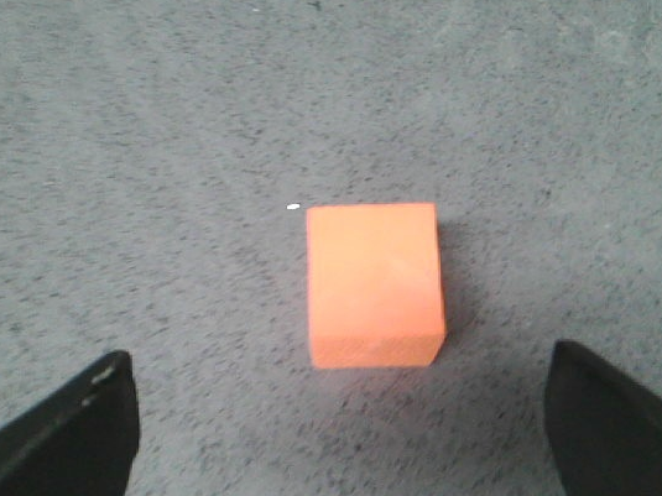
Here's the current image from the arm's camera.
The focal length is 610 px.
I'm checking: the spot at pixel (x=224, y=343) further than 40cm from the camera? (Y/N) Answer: N.
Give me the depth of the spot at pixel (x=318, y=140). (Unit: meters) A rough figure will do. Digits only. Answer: 0.37
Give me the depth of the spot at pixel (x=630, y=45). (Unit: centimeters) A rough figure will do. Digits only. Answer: 40
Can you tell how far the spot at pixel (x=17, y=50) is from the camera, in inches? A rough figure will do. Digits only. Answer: 16
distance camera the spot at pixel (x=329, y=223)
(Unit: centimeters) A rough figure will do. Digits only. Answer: 28
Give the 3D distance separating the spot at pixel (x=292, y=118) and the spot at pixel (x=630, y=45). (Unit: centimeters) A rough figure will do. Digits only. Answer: 23
